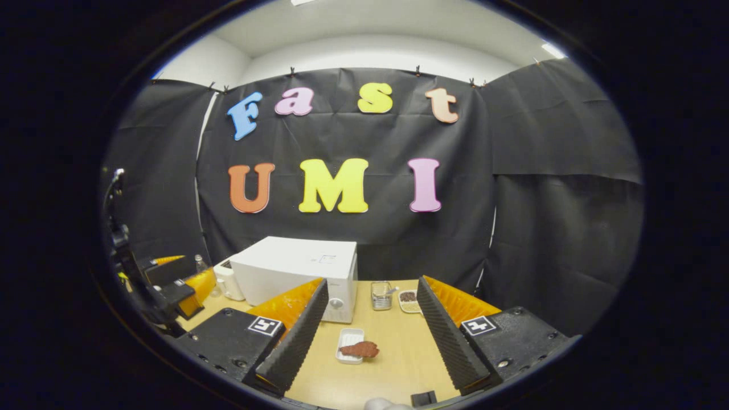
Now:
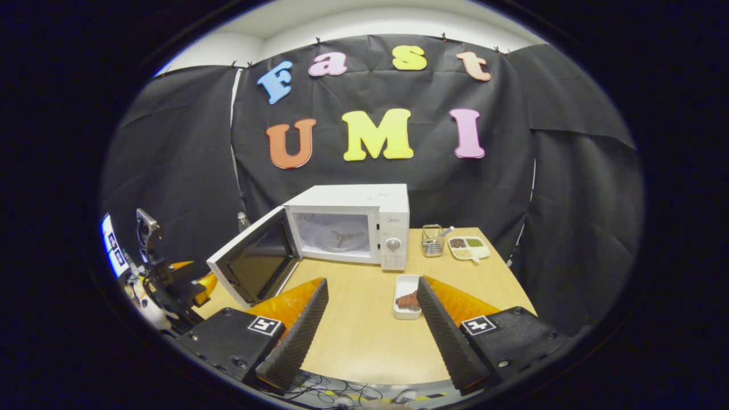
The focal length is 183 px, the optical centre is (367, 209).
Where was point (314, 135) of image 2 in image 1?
[272, 181]
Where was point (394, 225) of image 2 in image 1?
[335, 288]
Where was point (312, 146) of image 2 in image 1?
[270, 193]
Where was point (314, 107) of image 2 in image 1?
[274, 150]
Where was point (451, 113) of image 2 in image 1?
[409, 163]
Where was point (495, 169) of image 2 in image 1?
[453, 220]
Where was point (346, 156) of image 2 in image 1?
[301, 207]
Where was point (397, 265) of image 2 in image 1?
[343, 318]
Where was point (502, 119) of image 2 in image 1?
[465, 166]
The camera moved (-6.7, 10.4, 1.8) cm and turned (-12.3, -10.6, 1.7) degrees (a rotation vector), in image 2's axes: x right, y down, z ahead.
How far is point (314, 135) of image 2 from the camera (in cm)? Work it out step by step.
Same point in image 1: (272, 181)
Lens distortion: too large to triangulate
Depth: about 89.3 cm
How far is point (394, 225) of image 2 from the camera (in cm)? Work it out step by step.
Same point in image 1: (335, 288)
Lens distortion: too large to triangulate
Depth: about 49.8 cm
